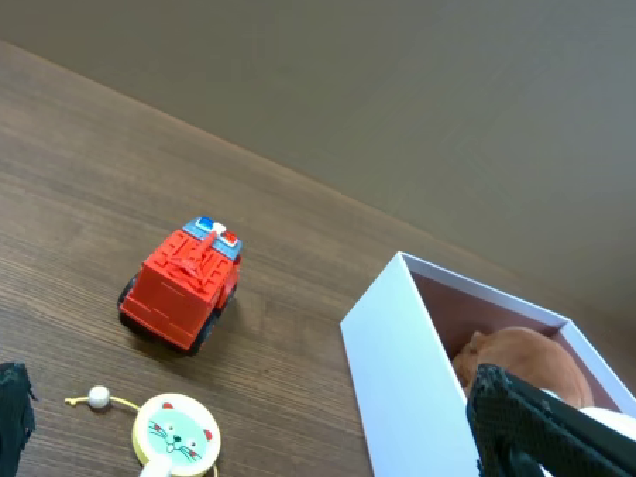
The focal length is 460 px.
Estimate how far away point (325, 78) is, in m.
0.566
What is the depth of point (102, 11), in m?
0.540
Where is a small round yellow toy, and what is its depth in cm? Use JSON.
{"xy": [174, 428], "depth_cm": 25.7}
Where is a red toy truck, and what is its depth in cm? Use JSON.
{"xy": [176, 294], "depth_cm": 27.0}
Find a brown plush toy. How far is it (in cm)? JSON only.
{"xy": [515, 349], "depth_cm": 35.3}
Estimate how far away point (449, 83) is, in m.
0.560
